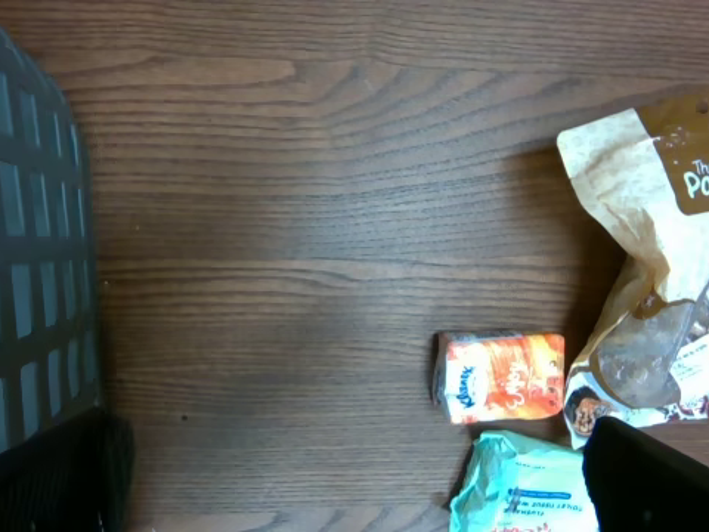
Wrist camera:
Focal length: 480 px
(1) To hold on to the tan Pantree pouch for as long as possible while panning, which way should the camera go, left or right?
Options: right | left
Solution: right
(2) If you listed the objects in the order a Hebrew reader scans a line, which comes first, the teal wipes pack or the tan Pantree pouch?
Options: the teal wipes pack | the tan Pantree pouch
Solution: the tan Pantree pouch
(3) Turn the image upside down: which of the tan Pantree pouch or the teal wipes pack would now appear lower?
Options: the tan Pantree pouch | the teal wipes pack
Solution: the tan Pantree pouch
